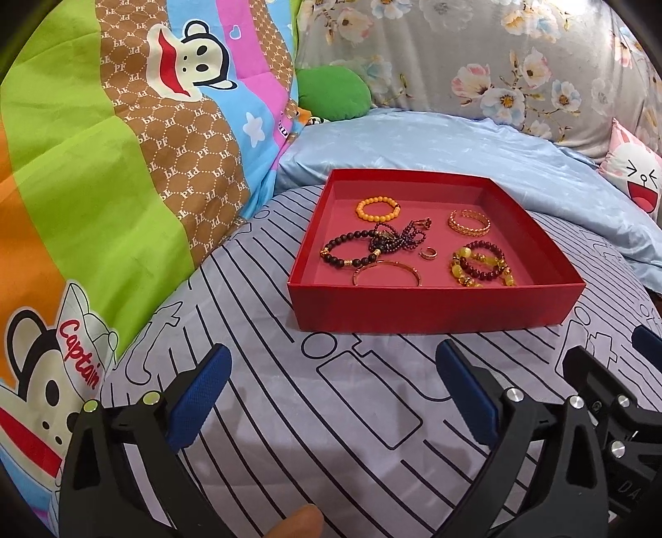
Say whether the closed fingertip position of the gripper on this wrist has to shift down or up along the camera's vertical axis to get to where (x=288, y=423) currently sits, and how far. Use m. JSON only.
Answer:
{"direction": "down", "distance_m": 0.058}

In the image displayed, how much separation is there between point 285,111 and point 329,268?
0.454m

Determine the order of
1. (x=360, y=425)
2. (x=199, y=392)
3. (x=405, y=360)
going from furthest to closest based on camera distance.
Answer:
(x=405, y=360) → (x=360, y=425) → (x=199, y=392)

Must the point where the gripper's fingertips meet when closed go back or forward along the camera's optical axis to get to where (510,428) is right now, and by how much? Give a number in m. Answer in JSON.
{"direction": "back", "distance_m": 0.083}

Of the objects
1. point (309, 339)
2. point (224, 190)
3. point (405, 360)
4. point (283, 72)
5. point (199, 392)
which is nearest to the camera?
point (199, 392)

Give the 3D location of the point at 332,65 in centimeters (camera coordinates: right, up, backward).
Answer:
(0.8, 88.1, -84.3)

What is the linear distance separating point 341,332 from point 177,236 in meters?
0.196

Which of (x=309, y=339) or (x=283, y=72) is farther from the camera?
(x=283, y=72)

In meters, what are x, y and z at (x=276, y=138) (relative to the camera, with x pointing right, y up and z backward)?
(-0.104, 0.251, -0.438)

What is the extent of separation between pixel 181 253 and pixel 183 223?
32 mm

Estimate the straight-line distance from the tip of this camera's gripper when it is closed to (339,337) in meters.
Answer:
0.052

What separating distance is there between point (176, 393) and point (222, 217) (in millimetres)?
270

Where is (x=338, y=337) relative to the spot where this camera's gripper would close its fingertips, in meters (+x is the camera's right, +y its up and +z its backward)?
(0.006, -0.015, -0.049)

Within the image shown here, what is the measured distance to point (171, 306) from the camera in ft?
0.696

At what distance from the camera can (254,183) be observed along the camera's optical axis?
1.203 ft

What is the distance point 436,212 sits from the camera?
315mm

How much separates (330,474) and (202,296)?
18.8 centimetres

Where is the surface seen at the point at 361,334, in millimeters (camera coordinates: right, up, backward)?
(22, -48, -181)

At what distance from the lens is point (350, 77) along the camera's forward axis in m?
0.816

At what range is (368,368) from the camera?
15.8 centimetres

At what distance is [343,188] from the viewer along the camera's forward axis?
1.137ft

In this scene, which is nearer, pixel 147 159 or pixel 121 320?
pixel 121 320

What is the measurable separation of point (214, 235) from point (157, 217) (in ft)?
0.260

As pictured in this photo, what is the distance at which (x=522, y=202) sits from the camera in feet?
1.040

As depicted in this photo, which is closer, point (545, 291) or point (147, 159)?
point (545, 291)

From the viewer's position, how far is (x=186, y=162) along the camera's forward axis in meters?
0.257

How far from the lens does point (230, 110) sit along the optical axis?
0.991 ft
